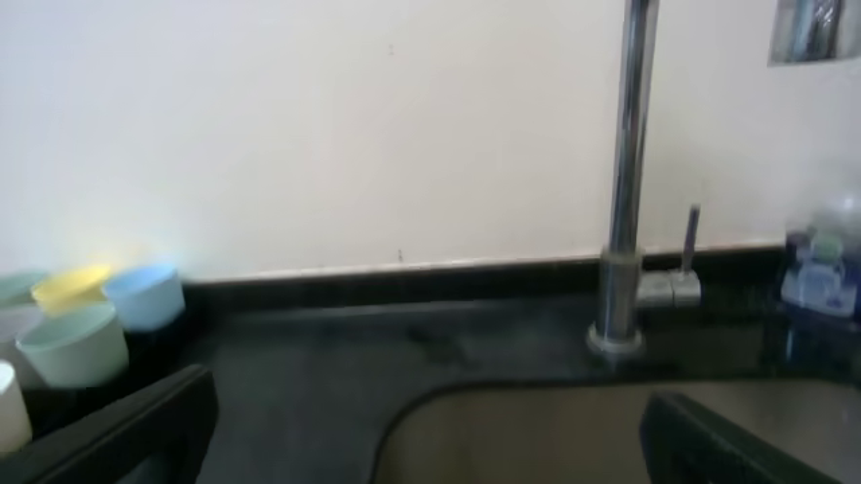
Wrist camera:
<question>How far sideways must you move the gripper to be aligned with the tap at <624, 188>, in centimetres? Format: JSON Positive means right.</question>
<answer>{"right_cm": 16.2}</answer>
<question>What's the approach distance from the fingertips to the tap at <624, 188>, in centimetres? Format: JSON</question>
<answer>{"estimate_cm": 28.7}</answer>
